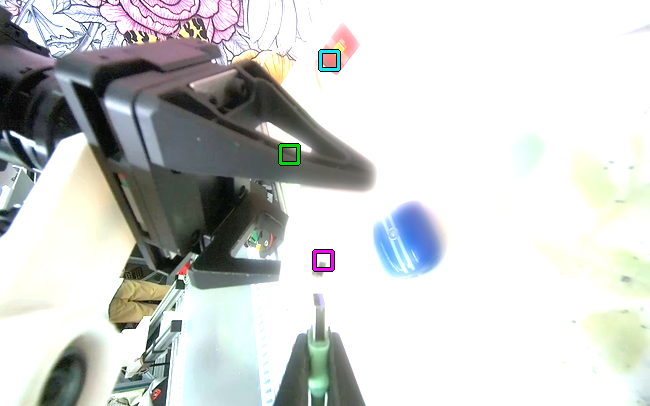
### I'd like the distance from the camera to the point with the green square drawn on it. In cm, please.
Looks like 8.4 centimeters.

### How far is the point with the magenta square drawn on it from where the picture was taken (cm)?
Depth: 9.1 centimeters.

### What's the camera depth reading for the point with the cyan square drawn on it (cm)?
Close to 37.3 centimeters.

